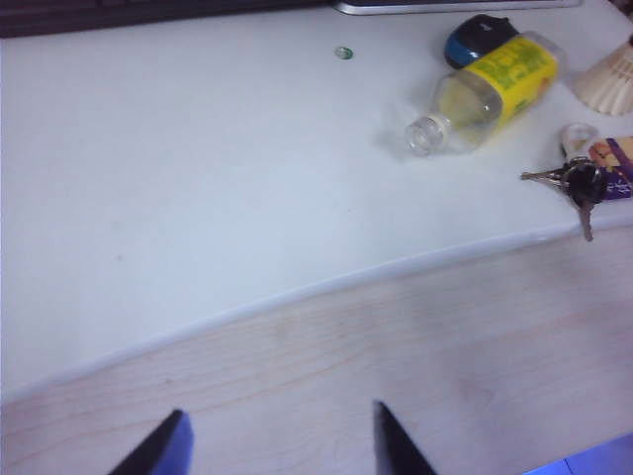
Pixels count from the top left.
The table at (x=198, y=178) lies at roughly 35.0 cm from the camera.
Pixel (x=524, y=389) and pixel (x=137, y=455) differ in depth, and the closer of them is pixel (x=137, y=455).
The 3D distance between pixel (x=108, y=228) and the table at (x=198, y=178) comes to 7.4 cm.
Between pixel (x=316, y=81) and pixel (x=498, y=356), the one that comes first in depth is pixel (x=498, y=356).
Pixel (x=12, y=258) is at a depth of 29.5 cm.
